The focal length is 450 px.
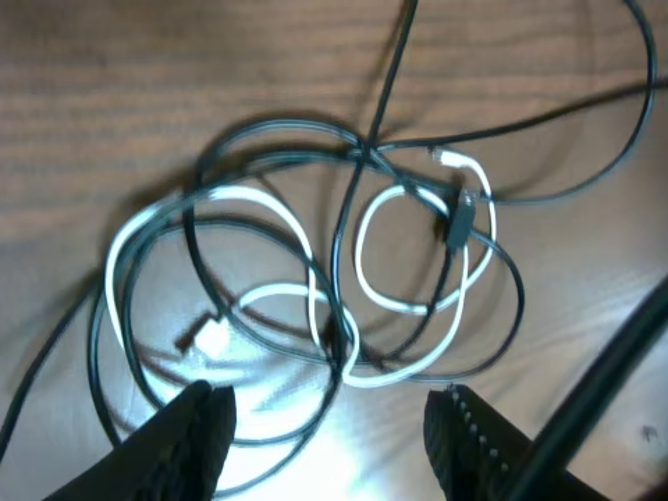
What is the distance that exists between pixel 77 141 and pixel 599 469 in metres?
0.469

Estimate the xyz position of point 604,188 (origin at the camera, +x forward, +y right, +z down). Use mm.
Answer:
(344, 207, -47)

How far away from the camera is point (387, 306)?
0.923 ft

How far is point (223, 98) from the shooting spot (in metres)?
0.225

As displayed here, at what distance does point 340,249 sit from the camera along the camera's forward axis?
26.2cm

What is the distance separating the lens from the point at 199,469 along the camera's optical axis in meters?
0.086

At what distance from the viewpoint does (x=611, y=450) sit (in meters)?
0.399

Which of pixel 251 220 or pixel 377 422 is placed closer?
pixel 251 220

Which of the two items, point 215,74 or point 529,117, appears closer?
point 215,74

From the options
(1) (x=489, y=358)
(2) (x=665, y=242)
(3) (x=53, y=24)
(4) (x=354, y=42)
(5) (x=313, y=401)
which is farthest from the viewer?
(2) (x=665, y=242)

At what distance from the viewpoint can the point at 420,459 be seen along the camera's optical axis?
0.312 m

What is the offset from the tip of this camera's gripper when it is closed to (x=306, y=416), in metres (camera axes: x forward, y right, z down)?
(0.176, -0.015, 0.066)

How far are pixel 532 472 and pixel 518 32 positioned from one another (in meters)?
0.300

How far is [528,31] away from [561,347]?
0.232 m

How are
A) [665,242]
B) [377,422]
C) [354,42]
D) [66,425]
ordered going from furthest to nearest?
[665,242]
[377,422]
[354,42]
[66,425]

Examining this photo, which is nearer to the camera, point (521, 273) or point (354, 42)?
point (354, 42)

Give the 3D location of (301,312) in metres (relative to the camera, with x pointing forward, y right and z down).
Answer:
(0.260, -0.019, 0.036)

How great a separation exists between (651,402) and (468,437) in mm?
440

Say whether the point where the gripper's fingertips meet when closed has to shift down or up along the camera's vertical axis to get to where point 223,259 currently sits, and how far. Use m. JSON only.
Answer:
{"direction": "up", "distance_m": 0.029}

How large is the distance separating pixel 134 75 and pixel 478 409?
0.673 feet

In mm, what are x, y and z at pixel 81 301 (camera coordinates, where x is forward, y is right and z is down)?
(213, -120, 24)

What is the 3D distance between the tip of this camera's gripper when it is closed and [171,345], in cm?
16.2

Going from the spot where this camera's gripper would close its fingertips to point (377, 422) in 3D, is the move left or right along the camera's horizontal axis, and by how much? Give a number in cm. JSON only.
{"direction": "right", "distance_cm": 2.9}

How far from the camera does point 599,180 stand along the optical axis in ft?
1.116

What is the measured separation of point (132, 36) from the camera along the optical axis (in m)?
0.206

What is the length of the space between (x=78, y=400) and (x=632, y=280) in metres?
0.408

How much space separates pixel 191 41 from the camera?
8.47 inches
